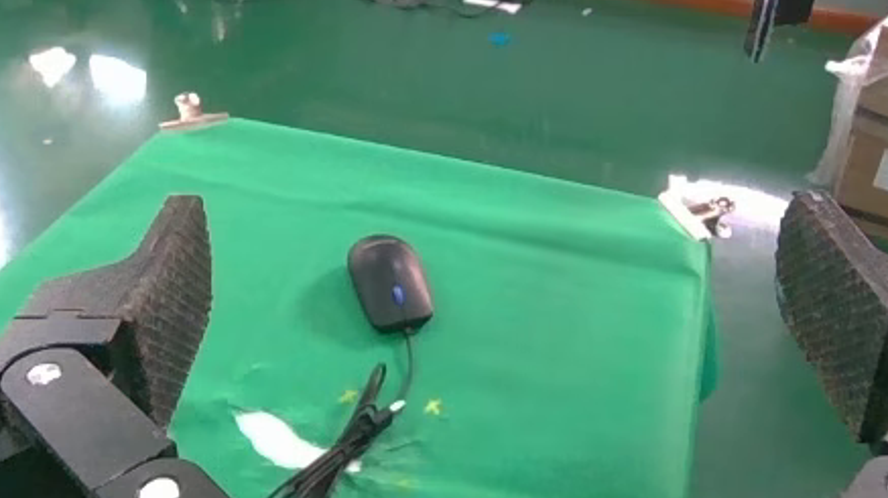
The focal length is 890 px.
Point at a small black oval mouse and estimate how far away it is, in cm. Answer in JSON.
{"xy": [391, 281], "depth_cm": 72.5}
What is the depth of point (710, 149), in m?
2.306
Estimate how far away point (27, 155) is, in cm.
218.0
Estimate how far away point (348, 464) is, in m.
0.605
